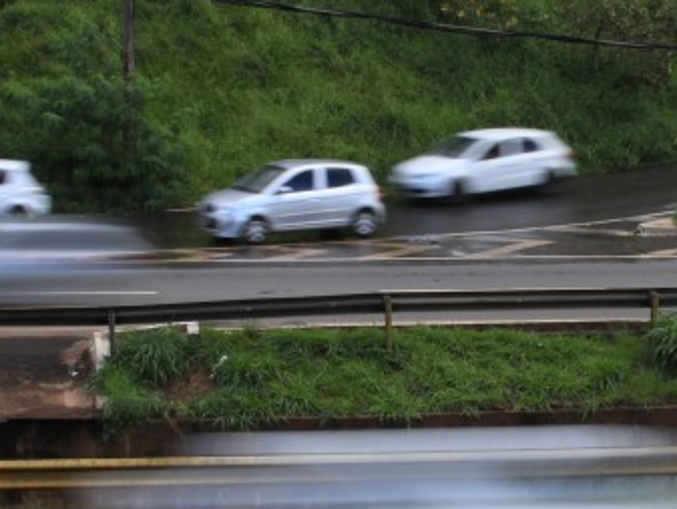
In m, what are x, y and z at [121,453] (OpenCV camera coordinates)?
(-2.28, 2.10, 17.73)

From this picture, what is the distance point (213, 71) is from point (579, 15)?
8.46 m

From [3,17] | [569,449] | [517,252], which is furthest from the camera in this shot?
[3,17]

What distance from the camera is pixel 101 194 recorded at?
31.6 meters

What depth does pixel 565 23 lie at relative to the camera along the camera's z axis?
128 feet

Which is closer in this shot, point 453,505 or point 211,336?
point 453,505

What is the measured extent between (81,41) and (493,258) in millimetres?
10860

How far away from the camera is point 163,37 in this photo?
38017mm

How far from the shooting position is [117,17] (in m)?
38.4

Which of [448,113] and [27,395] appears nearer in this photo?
[27,395]

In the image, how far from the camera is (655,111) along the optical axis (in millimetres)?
38710

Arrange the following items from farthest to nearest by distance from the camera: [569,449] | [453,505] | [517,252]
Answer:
[517,252], [569,449], [453,505]

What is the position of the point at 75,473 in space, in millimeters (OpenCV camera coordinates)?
(-2292, 1918, 14743)

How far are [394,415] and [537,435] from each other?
156 centimetres

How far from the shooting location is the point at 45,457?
17919mm

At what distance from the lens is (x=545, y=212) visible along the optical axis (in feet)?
104

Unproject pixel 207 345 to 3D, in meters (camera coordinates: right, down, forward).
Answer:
(-1.44, 1.01, 18.66)

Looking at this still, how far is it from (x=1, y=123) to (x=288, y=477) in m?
21.2

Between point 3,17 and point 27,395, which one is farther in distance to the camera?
point 3,17

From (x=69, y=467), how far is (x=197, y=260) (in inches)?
455

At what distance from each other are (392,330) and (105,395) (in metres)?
3.39

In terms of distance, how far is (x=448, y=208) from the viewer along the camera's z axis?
106 ft

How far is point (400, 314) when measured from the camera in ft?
66.0
